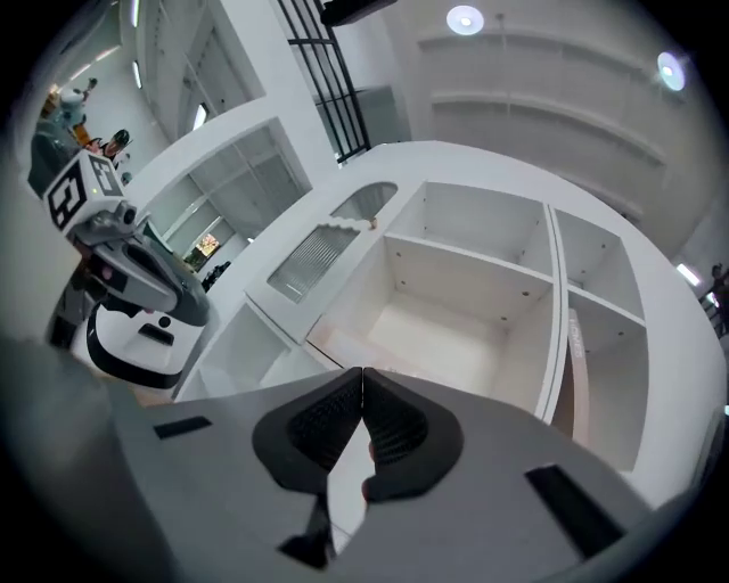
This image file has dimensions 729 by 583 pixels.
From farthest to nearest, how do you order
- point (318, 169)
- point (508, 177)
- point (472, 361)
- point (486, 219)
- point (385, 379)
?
point (318, 169) > point (508, 177) > point (486, 219) > point (472, 361) > point (385, 379)

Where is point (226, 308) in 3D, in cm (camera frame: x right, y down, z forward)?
(-78.6, 10.6, 81.1)

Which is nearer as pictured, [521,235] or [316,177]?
[521,235]

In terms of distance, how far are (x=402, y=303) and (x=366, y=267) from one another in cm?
22.0

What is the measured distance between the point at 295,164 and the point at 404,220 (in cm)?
155.5

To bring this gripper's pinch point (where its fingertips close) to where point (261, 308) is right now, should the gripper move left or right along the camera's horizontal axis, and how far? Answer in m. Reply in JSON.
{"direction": "left", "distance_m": 0.244}

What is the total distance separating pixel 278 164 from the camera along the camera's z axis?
4.816ft

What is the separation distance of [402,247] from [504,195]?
36.8 cm

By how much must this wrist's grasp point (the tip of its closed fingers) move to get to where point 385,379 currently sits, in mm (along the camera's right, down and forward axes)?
(18, 0, -13)

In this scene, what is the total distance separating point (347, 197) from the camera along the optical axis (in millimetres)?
568

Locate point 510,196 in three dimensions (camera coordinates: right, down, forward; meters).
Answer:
(0.427, -0.274, 0.382)

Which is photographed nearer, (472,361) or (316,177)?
(472,361)

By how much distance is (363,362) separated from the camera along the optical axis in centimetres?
24.5

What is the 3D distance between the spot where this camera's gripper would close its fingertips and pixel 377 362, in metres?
0.14

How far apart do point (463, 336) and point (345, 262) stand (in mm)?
375

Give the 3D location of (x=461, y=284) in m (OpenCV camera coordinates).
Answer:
(0.228, -0.012, 0.379)

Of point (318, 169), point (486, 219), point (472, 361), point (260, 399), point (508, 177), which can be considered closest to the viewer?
point (260, 399)

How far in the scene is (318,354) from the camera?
28.6 cm

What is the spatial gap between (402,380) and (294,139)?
6.092 ft

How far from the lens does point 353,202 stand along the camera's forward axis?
0.55m

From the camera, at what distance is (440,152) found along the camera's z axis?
4.210ft

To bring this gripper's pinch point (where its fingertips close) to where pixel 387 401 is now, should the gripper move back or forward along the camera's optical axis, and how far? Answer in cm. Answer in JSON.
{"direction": "back", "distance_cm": 2.6}

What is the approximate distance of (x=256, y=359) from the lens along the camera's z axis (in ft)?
1.67

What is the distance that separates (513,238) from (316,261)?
0.63 metres

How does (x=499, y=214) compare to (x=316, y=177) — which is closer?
(x=499, y=214)

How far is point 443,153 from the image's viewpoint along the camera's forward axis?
125.3cm

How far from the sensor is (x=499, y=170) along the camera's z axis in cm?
88.8
